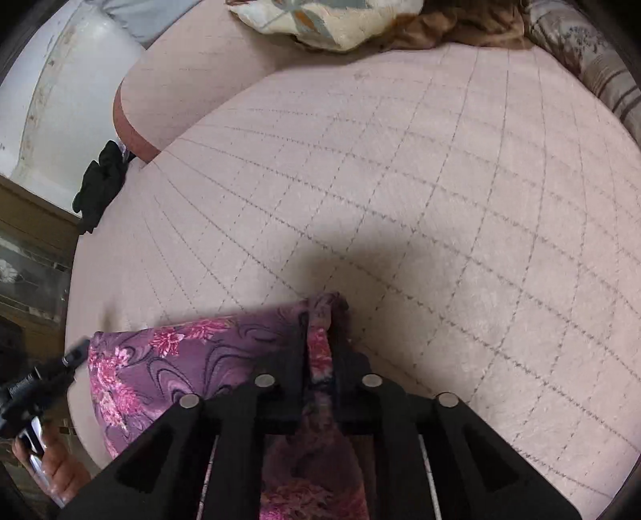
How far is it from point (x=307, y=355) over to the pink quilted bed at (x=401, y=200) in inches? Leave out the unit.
4.7

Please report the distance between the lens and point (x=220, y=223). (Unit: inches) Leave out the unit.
8.9

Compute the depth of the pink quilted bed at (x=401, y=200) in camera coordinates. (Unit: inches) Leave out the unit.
6.2

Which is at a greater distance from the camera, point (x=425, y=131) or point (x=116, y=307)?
point (x=116, y=307)

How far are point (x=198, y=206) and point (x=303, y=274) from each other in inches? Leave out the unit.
6.7

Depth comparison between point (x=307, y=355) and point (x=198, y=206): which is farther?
point (x=198, y=206)

